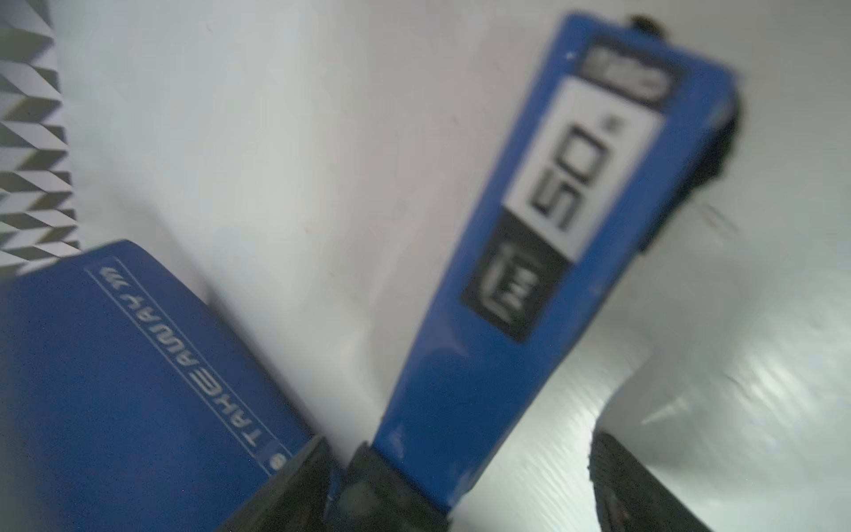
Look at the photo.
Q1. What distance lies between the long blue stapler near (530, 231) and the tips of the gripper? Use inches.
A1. Something like 2.8 inches.

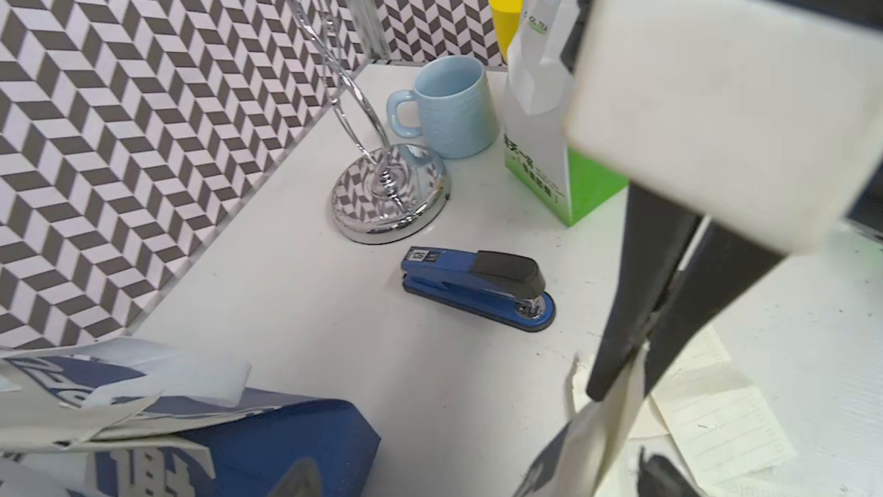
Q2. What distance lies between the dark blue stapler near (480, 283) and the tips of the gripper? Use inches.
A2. Something like 14.1 inches.

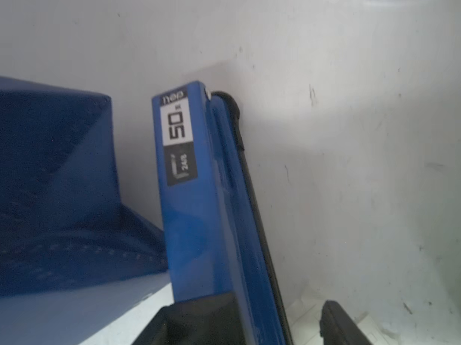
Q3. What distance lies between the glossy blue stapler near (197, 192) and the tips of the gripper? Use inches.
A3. Something like 1.8 inches.

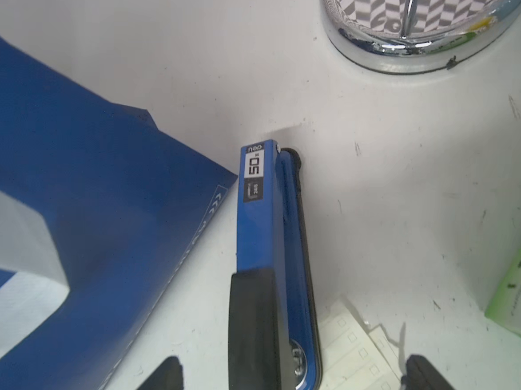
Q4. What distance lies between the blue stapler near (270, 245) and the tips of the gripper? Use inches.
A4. Something like 2.8 inches.

